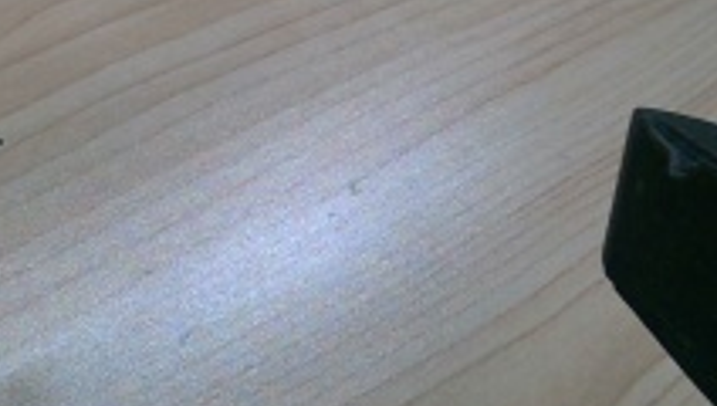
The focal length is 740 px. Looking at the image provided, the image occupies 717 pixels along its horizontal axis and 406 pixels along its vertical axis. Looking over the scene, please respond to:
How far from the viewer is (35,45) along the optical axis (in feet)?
0.52

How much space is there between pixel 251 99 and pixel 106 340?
0.214 feet

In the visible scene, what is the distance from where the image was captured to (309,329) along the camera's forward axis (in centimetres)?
14.4

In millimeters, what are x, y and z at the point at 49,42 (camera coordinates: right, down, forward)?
(-71, -37, 159)

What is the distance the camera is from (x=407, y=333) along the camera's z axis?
150mm

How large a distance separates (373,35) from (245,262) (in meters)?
0.07

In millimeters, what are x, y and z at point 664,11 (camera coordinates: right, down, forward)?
(90, -58, 231)

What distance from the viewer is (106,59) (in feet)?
0.53

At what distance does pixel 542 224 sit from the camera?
174 millimetres

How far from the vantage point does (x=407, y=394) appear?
0.473ft

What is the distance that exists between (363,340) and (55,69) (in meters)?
0.09

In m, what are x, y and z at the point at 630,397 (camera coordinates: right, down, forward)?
(0.053, 0.038, 0.159)

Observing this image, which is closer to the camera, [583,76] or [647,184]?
[647,184]

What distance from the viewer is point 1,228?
134 mm

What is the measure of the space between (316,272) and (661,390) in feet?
0.24

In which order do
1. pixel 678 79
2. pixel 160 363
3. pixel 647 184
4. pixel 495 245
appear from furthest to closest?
pixel 678 79 → pixel 495 245 → pixel 160 363 → pixel 647 184

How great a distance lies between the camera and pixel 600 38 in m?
0.22

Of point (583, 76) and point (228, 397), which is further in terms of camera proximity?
point (583, 76)

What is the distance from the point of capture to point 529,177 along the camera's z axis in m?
0.18

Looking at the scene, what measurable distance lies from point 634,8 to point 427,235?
0.11 metres

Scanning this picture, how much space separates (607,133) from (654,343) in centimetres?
5.5

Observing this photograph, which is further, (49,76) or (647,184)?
(49,76)

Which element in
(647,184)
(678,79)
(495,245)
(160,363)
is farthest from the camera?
(678,79)
